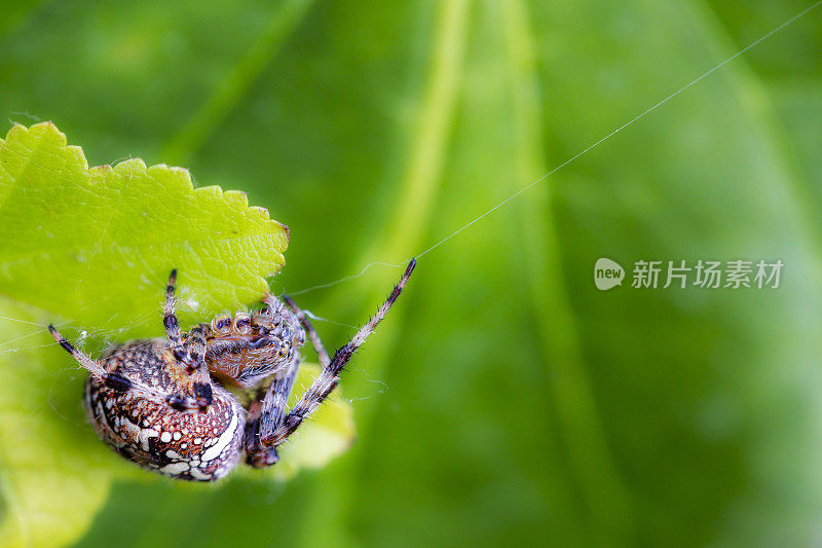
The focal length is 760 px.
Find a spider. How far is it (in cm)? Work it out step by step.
Pixel: (202, 379)
Opposite edges: (91, 419), (403, 287)
Size in the image = sqrt((403 - 91)^2 + (419 - 287)^2) = 339 px
True size ≈ 2.1 cm
Distance from the camera = focal length * true size / size in the image = 760 * 2.1 / 339 = 4.7 cm
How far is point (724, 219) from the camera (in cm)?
5.8
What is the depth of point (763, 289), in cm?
5.9
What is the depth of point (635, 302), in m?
0.06
